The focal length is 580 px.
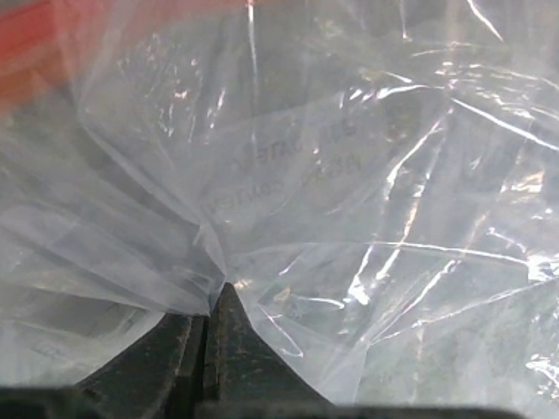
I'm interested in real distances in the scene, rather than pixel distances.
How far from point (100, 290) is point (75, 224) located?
0.83 inches

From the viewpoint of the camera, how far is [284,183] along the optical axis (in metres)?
0.152

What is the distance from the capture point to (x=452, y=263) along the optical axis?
20.5 cm

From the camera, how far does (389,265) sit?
0.191 metres

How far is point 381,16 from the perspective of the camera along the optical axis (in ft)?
0.454

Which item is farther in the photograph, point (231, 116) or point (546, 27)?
point (546, 27)

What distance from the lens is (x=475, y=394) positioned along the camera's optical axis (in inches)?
10.10

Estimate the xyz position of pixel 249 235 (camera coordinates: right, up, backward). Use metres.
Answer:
(-0.008, -0.007, -0.158)

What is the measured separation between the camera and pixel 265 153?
0.144 metres

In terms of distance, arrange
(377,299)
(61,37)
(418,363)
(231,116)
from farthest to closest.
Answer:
(418,363), (377,299), (231,116), (61,37)

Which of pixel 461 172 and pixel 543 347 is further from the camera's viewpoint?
pixel 543 347

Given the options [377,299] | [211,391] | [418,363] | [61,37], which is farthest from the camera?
[418,363]

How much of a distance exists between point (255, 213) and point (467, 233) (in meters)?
0.084

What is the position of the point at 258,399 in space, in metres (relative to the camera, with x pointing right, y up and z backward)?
(-0.003, -0.025, -0.076)

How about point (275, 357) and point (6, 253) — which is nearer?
point (275, 357)

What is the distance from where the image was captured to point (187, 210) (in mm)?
142

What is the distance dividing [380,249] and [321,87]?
0.212ft

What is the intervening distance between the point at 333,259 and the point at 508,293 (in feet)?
0.295

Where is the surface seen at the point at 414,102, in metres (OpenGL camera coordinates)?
(0.036, 0.029, -0.158)

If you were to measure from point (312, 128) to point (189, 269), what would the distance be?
0.159ft

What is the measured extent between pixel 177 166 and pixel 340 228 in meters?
0.059

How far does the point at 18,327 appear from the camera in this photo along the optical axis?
137 mm

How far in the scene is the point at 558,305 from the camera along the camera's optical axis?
9.92 inches
